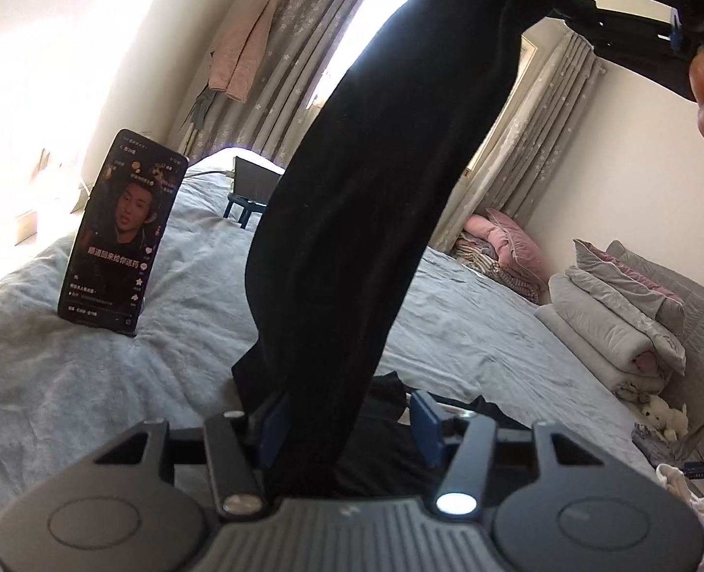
Measured from the camera, the spot at pixel column 642, row 394 is 1.09 meters away.
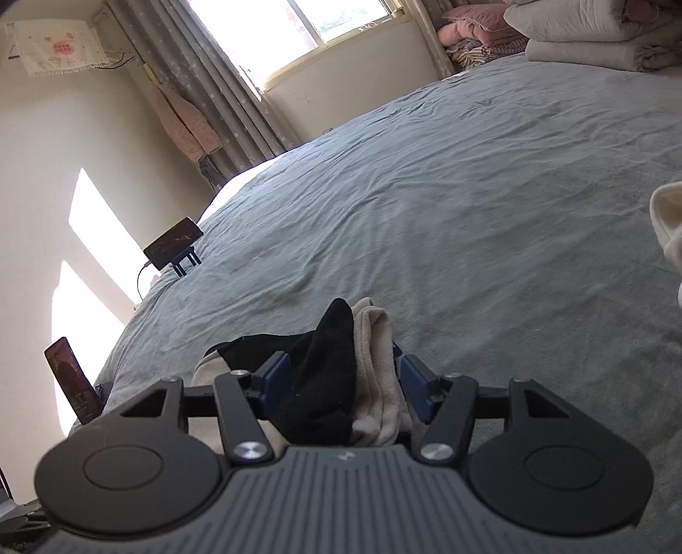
Measured from the camera, the spot at pixel column 104, row 216 is 1.33 meters away.
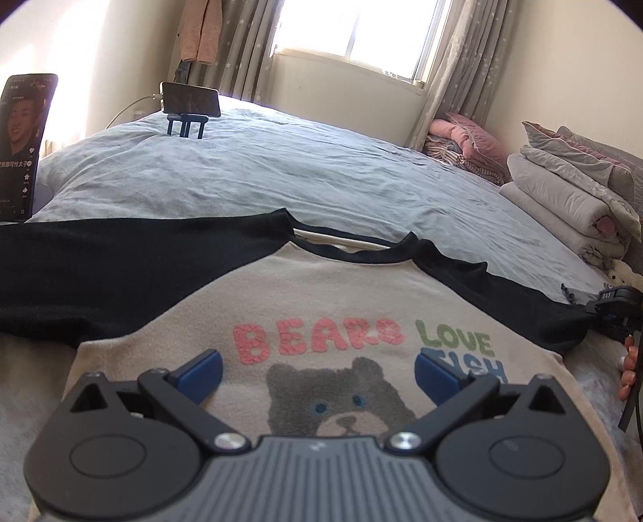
Measured from the camera, the spot at pixel column 440, row 288 is 0.28 meters away.
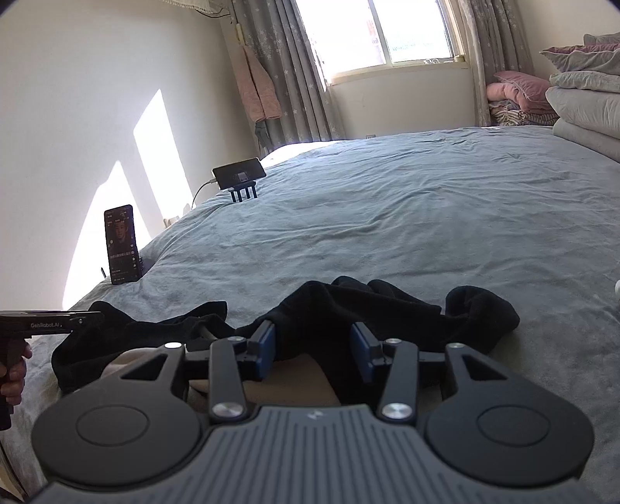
Measured from the camera, the spot at pixel column 283, row 444 is 0.05 meters away.
